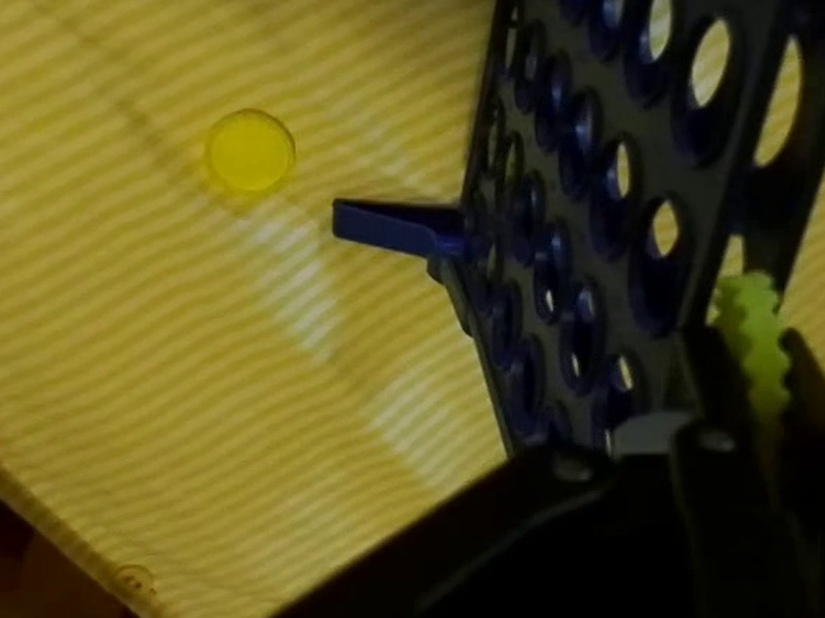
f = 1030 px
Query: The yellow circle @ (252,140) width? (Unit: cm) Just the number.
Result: 3.2
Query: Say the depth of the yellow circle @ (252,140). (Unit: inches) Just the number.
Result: 15.2
